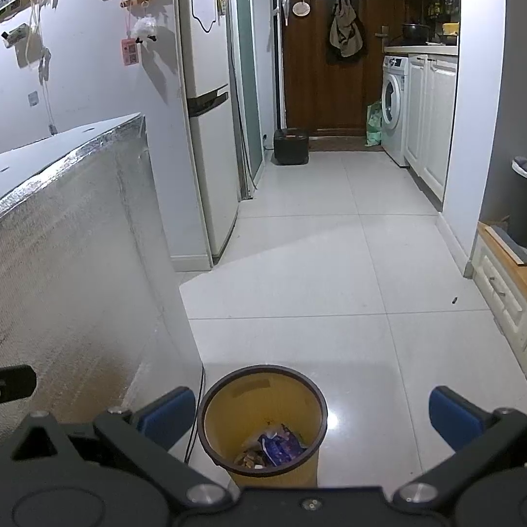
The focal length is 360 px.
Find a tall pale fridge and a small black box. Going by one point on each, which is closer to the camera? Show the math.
Tall pale fridge: at (205, 108), depth ≈ 117.0 cm
Small black box: at (291, 146), depth ≈ 245.8 cm
Depths: 117.0 < 245.8
Closer to the camera: tall pale fridge
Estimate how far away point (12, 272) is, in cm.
28.8
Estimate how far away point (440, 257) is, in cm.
152.0
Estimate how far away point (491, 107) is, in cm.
101.8
